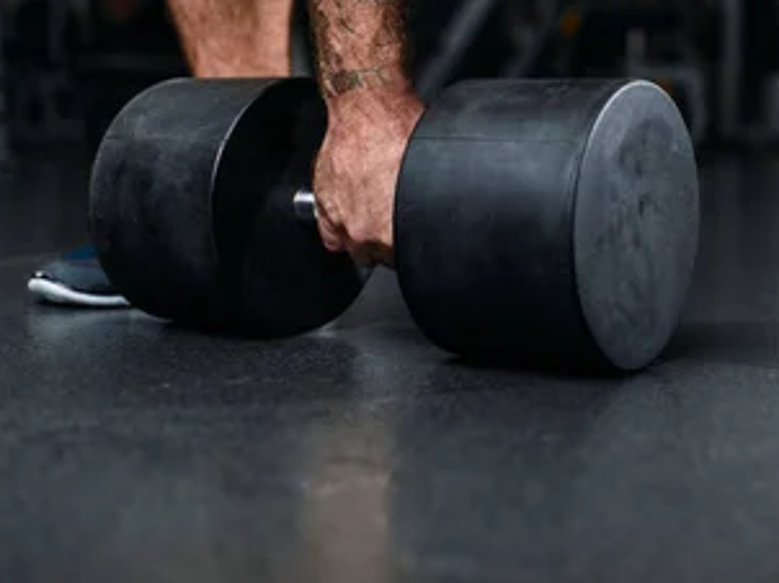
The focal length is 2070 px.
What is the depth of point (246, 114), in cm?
141.6
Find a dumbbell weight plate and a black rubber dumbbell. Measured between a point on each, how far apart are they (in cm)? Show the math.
Dumbbell weight plate: at (548, 223), depth ≈ 125.2 cm
Black rubber dumbbell: at (468, 215), depth ≈ 127.3 cm
Offset in the image plane ≈ 4.9 cm
Depth offset = 127.3 - 125.2 = 2.1 cm
Straight-line distance = sqrt(offset in the image plane^2 + depth offset^2) = sqrt(4.9^2 + 2.1^2) = 5.3 cm
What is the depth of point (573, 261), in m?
1.248
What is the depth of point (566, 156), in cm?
126.3
